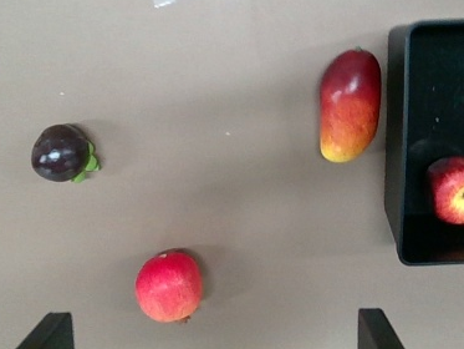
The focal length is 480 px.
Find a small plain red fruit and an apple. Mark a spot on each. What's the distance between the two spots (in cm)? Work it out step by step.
Small plain red fruit: at (168, 286), depth ≈ 53.9 cm
Apple: at (459, 182), depth ≈ 51.2 cm
Gap across the image ≈ 33.6 cm
Depth gap = 53.9 − 51.2 = 2.7 cm
Total distance = √(gap across the image² + depth gap²) = √(33.6² + 2.7²) = 33.7 cm
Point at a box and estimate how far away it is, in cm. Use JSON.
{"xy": [450, 67], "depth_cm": 52.6}
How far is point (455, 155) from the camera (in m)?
0.555
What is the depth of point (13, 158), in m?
0.568
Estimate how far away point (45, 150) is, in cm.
51.1
